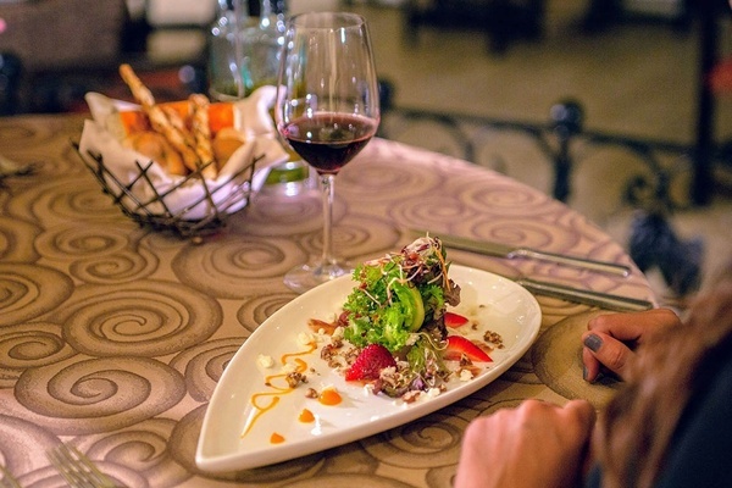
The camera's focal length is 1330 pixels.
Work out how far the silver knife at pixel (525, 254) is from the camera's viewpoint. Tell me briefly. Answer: The silver knife at pixel (525, 254) sits about 116.6 cm away.
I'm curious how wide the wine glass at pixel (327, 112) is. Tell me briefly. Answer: About 8.4 cm.
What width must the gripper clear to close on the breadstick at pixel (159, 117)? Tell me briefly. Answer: Probably around 1.6 cm.
